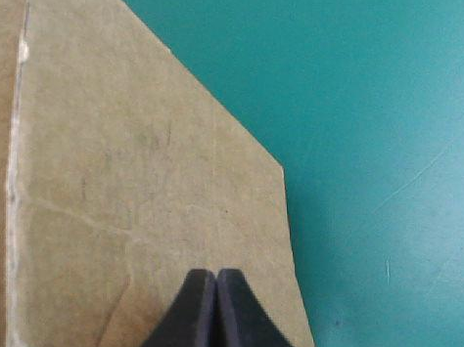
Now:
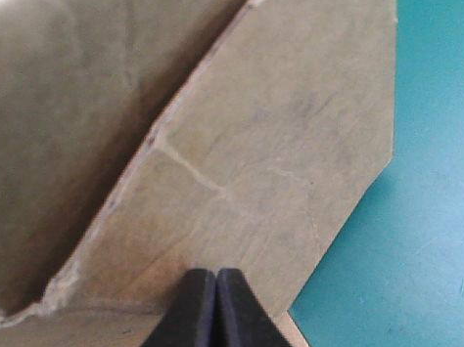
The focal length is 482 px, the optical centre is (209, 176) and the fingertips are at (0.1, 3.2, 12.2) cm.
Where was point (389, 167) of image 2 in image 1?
[287, 176]
